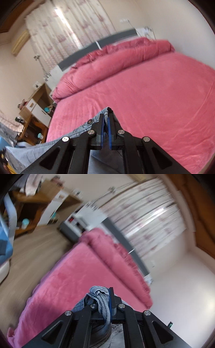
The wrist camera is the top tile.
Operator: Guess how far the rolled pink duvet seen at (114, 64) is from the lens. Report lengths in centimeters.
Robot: It's roughly 76.6 cm from the lens.
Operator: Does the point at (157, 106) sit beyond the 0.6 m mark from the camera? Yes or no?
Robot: No.
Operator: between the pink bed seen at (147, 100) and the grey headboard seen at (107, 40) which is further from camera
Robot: That would be the grey headboard.
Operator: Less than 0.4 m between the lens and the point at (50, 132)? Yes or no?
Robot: No.
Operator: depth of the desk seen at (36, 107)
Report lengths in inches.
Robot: Around 45.7 in.
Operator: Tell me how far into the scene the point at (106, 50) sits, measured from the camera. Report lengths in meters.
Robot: About 1.066 m.
